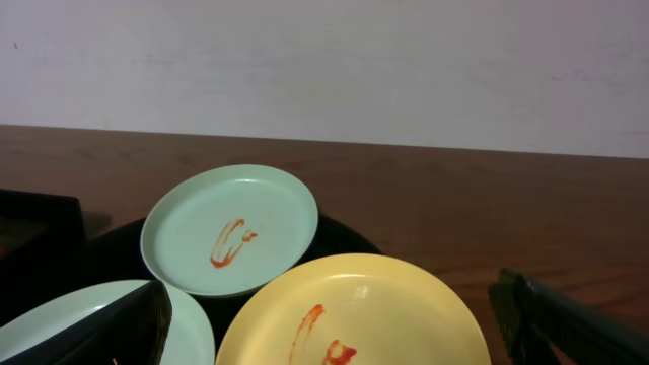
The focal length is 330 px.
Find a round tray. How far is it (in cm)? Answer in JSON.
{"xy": [106, 262], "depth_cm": 33.9}
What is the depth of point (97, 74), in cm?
61.9
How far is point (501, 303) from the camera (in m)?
0.091
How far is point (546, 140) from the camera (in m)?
0.578
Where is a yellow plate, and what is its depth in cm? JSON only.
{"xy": [355, 309], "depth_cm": 27.7}
